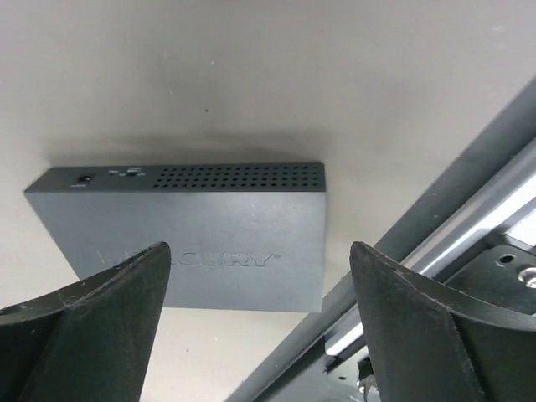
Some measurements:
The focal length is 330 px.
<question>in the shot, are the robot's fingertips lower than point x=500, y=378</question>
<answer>No.</answer>
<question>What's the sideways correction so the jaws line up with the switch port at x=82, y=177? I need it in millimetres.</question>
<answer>Roughly 98 mm left for the switch port at x=82, y=177.</answer>
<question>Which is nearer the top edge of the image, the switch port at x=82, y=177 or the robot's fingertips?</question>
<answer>The switch port at x=82, y=177 is closer to the top edge than the robot's fingertips.</answer>
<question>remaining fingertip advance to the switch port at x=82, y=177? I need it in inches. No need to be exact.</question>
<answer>2 in.</answer>
